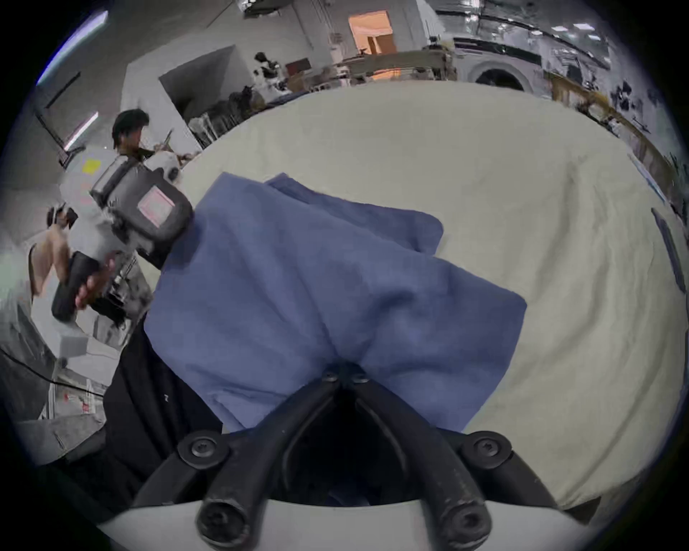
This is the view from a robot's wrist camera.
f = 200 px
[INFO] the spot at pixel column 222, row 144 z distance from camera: 24.1 in
